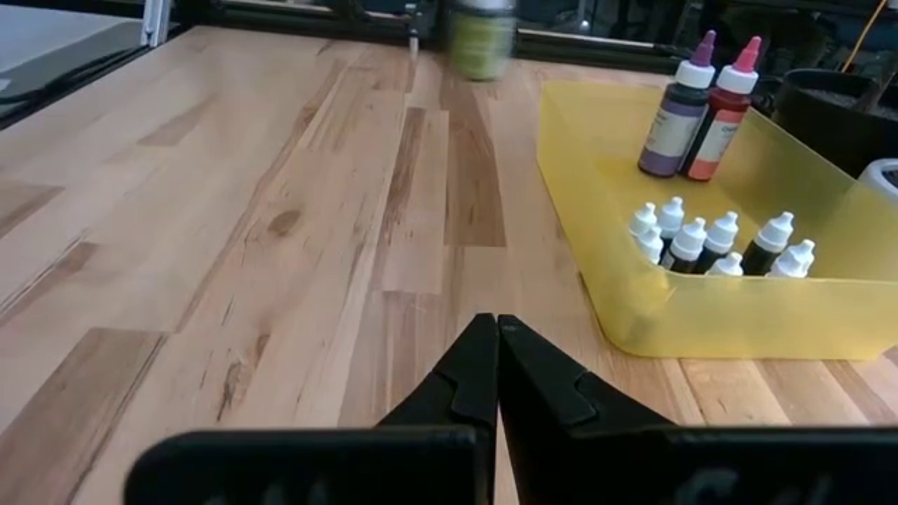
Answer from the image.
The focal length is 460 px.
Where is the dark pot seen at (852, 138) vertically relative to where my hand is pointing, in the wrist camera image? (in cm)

up: 2.1 cm

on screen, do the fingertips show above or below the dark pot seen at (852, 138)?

below

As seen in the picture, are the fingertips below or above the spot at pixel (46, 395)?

above

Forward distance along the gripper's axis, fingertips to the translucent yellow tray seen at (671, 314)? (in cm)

about 10.6 cm

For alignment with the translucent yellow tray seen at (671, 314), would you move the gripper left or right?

right

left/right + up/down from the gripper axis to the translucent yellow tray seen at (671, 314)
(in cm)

right: 9.9 cm and down: 5.2 cm

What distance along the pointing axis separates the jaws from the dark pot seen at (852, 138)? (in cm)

about 22.9 cm

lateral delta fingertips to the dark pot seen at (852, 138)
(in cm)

right: 27.0 cm

